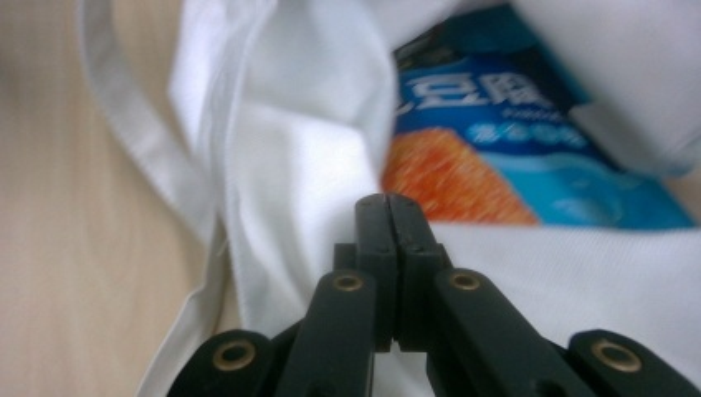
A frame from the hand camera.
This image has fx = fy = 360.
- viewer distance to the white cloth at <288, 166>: 14 cm.
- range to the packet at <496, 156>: 16 cm.
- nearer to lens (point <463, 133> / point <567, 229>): Point <567, 229>.
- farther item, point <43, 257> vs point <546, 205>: Point <43, 257>.
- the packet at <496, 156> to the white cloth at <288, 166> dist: 9 cm.
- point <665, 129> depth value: 14 cm.
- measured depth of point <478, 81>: 20 cm.
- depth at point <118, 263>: 21 cm.
